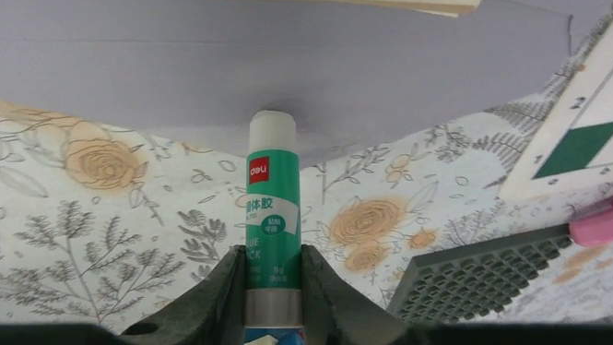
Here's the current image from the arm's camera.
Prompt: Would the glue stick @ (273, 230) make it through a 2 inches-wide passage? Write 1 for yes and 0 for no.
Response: 1

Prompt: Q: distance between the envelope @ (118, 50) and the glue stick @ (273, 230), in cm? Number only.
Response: 7.4

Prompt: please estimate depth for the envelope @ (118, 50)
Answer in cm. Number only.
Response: 12.1

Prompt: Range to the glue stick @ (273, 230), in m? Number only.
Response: 0.134

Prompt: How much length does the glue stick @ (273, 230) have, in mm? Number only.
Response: 75

